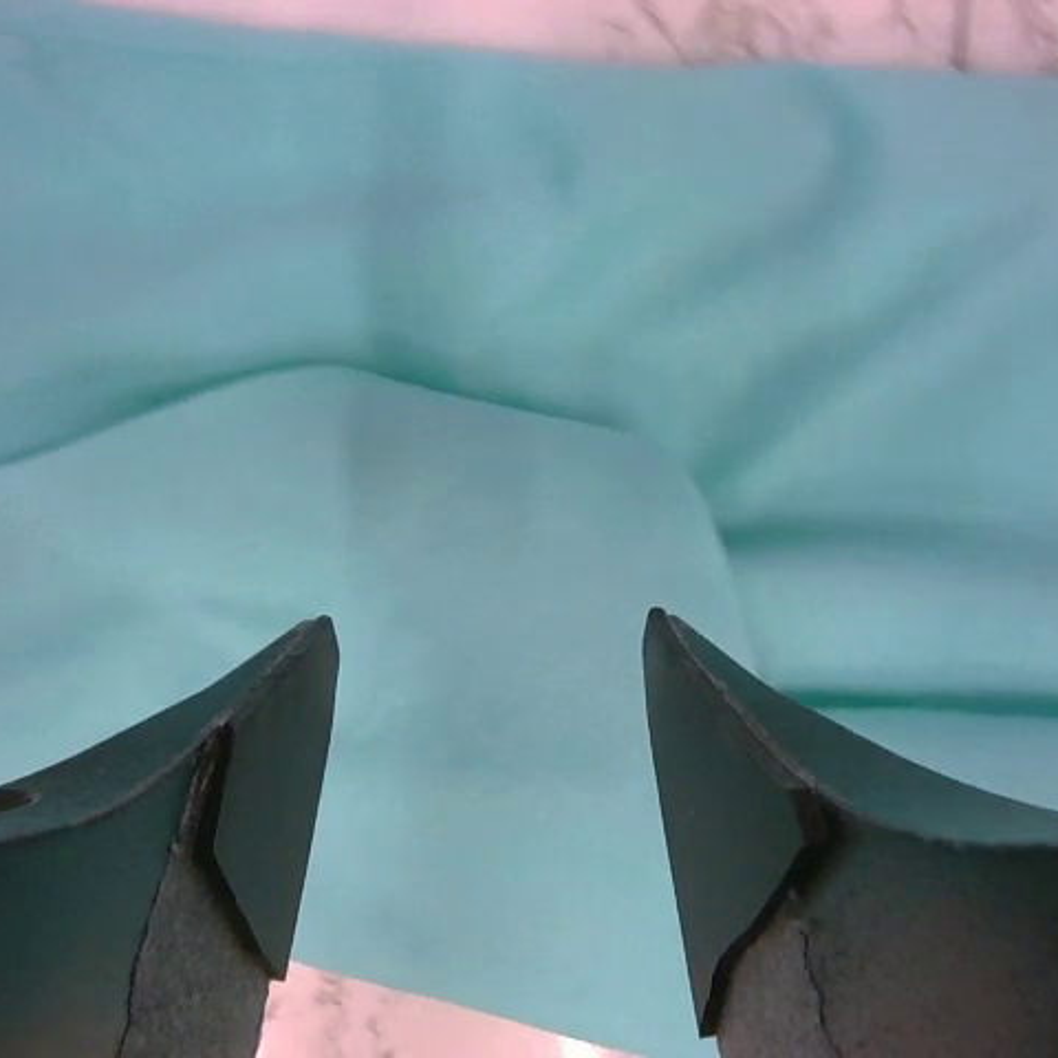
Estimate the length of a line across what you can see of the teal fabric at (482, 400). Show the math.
Physical span ≈ 26.0 cm
Edges: (448, 996), (503, 58)
Span in the image = √((503 − 448)² + (996 − 58)²) = 940 px
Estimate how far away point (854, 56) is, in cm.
21.5
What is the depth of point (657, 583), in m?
0.238
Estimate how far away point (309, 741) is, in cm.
13.0
